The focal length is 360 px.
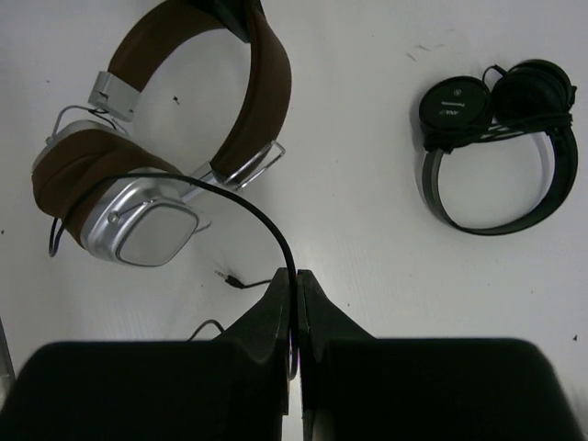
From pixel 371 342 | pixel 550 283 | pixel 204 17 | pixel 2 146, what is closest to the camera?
pixel 371 342

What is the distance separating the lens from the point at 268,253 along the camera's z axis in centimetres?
36.9

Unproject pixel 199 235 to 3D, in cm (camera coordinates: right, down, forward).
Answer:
(-10.1, 1.1, 36.3)

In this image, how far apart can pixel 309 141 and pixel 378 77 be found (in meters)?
0.105

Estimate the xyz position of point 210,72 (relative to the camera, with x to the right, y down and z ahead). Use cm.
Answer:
(-9.2, -15.7, 36.9)

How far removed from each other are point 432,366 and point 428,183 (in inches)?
14.01

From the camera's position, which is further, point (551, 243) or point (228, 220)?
point (551, 243)

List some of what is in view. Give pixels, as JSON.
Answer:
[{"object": "thin black cable", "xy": [262, 216]}]

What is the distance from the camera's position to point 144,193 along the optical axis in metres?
0.206

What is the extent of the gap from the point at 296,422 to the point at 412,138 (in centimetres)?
34.0

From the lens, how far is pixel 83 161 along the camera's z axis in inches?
8.75

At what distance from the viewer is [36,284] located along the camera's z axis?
34.5 centimetres

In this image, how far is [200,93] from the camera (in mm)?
367

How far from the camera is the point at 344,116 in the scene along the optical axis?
1.253ft

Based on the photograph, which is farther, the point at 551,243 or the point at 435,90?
the point at 551,243

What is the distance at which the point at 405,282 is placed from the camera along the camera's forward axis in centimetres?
38.3

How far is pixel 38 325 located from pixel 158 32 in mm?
293

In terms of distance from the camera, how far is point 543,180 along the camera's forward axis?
0.401 meters
